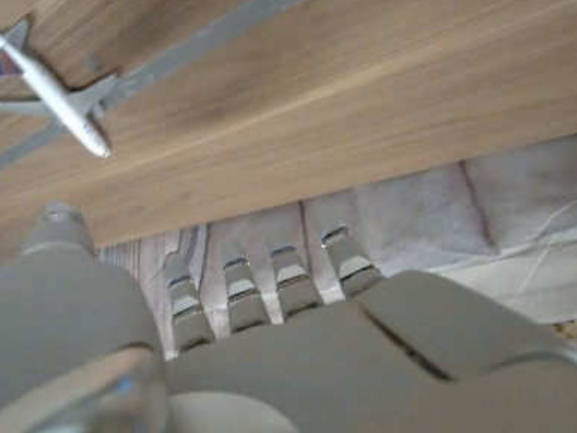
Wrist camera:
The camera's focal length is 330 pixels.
### How far from the camera would you say point [178, 96] is?
294 millimeters

### How far from the camera would you say point [525, 146] is?
430 millimeters

### How far from the camera would you say point [50, 99] is?
244 millimeters

### How far from the camera would you say point [538, 78] is?
344 millimeters

### How far from the camera would you say point [382, 8] is?
260 millimeters

### How far from the camera would you say point [540, 121] is?
396 millimeters

### What is the depth value of point [459, 239]?
405 millimeters

